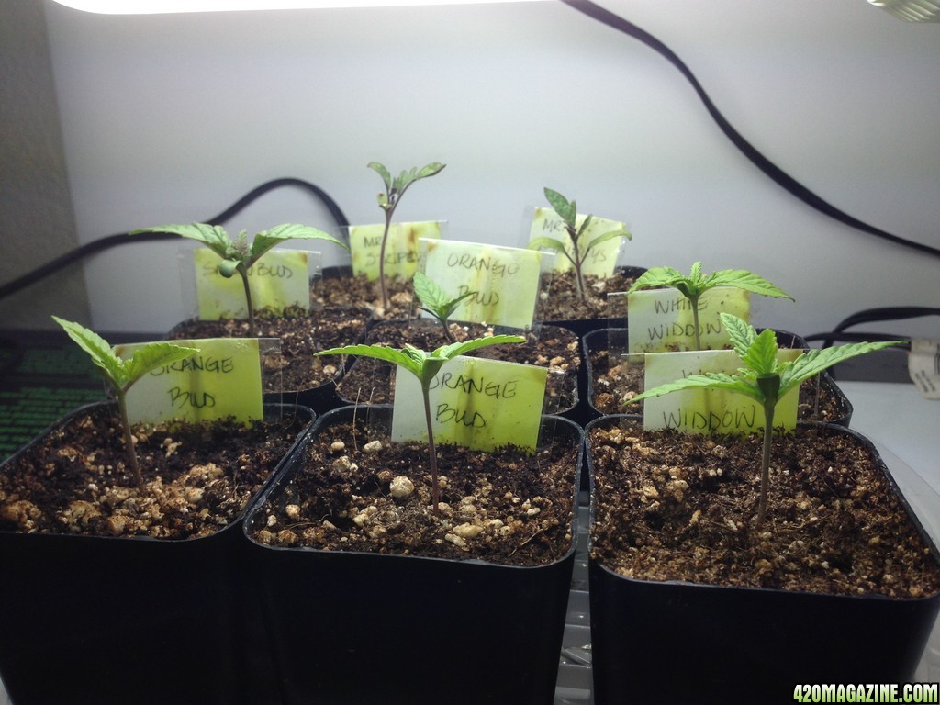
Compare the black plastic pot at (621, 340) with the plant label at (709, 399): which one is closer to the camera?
the plant label
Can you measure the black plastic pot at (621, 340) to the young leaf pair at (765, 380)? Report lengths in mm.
about 114 mm
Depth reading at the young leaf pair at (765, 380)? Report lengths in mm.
about 267 mm
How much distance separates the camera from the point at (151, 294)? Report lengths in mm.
about 460 mm
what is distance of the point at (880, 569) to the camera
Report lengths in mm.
about 267 mm
